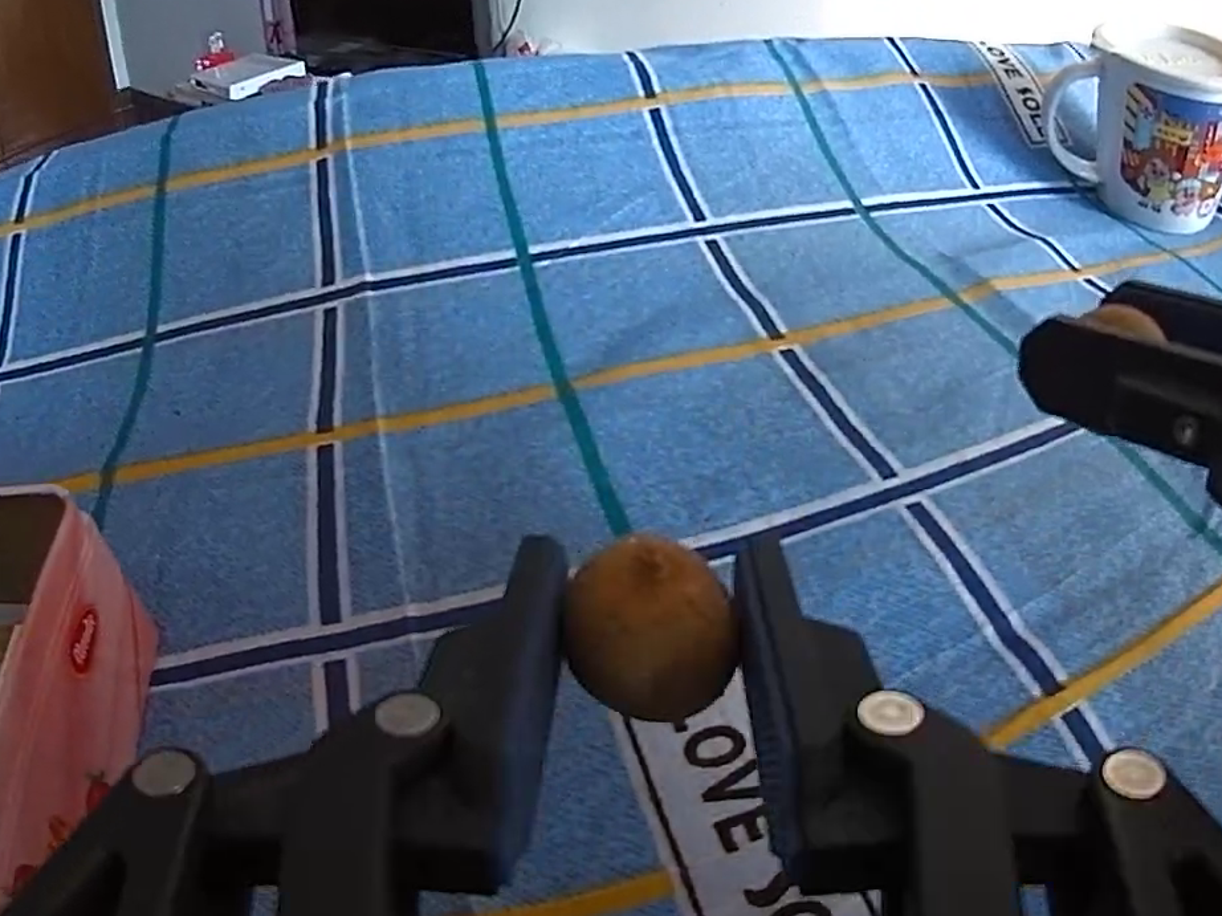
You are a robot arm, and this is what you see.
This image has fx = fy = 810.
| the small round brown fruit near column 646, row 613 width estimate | 0.9 inches. |
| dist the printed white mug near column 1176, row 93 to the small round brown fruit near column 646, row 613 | 14.6 inches. |
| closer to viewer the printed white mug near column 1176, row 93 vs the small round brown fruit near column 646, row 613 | The small round brown fruit. |
